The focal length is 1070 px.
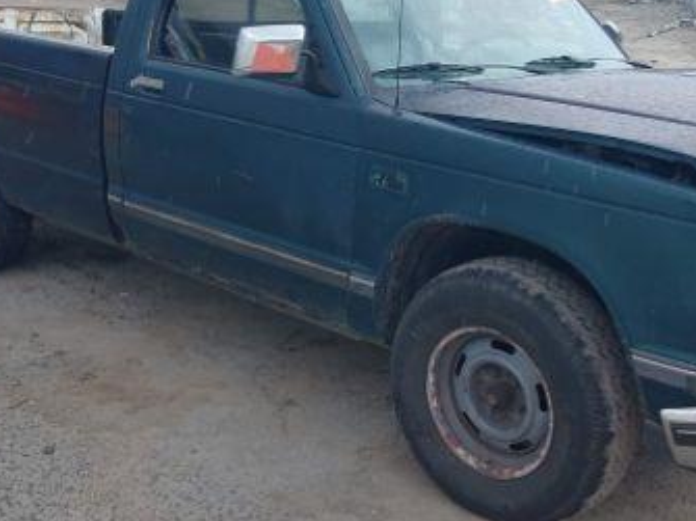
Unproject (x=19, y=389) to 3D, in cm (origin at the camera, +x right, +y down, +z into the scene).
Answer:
(-131, 51, 437)

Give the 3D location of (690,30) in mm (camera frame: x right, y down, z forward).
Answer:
(5472, -3682, 16699)

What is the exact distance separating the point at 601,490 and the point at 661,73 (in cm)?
176

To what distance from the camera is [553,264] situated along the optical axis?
3.26 meters

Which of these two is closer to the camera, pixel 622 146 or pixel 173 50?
pixel 622 146

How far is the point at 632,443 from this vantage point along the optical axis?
3137mm

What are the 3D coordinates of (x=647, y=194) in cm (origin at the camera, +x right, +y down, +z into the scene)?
(82, -18, 289)

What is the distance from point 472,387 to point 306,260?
31.3 inches

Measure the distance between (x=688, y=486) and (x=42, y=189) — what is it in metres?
3.12

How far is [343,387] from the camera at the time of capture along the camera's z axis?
14.5 feet

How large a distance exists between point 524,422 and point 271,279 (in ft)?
3.90

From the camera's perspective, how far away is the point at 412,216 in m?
3.45

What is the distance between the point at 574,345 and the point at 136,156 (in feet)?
7.06

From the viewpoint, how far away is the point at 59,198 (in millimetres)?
4930

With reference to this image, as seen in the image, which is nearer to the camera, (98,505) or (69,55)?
(98,505)

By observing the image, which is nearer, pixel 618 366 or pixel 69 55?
pixel 618 366

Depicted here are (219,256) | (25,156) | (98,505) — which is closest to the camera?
(98,505)

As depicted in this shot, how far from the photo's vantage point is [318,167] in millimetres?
3717

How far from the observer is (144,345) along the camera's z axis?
4.82 m

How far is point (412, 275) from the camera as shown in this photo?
3.61 meters

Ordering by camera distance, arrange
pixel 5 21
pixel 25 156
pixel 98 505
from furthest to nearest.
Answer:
pixel 5 21 > pixel 25 156 > pixel 98 505

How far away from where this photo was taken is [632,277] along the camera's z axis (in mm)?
2949

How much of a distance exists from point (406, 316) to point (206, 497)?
2.91 ft
